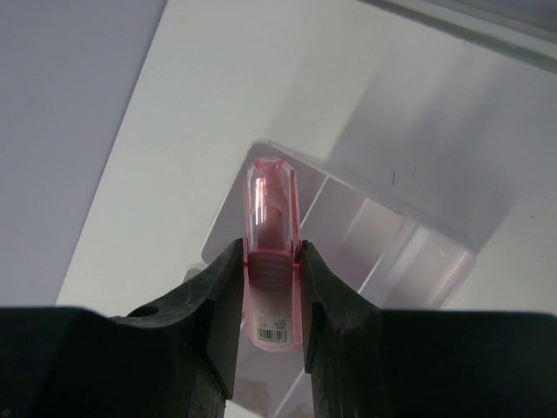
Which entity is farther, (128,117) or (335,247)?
(128,117)

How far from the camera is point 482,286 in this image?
0.875 ft

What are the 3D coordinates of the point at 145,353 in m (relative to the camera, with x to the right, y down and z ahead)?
(-0.020, 0.021, 0.048)

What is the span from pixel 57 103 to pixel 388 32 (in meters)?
0.372

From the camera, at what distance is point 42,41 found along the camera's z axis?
0.352 metres

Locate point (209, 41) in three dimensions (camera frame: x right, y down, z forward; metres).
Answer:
(-0.089, -0.192, 0.395)

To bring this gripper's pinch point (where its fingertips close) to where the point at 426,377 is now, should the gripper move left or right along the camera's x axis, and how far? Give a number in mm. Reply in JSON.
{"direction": "right", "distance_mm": 18}

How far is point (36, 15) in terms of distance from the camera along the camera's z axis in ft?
1.107

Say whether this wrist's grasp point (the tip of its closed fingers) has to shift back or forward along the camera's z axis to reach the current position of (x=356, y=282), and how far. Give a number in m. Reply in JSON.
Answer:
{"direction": "forward", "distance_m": 0.161}

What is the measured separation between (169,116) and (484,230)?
36.8cm

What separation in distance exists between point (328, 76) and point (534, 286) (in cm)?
24.6

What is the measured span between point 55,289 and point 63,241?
0.318ft

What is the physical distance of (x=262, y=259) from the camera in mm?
135

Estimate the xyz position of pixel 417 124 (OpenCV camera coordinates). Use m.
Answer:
(0.111, -0.069, 0.288)

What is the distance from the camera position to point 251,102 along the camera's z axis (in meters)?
0.369

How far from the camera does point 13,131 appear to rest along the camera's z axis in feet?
1.235

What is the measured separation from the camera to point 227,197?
0.219 metres

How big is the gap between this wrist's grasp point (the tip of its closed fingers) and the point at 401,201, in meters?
0.179

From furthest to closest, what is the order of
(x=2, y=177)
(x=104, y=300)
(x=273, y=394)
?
(x=104, y=300) → (x=2, y=177) → (x=273, y=394)

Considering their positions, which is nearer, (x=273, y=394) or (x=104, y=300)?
(x=273, y=394)

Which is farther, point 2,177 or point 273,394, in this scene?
point 2,177

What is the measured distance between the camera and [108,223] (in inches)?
19.32

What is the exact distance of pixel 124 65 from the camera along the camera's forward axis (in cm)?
43.4

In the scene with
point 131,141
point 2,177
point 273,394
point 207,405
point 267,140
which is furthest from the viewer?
point 131,141

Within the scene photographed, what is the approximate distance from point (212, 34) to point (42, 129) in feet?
0.755

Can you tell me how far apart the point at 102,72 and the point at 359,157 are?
335 millimetres

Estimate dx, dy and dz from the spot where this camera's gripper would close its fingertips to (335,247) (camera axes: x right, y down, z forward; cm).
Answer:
(5.1, 1.9, 16.7)
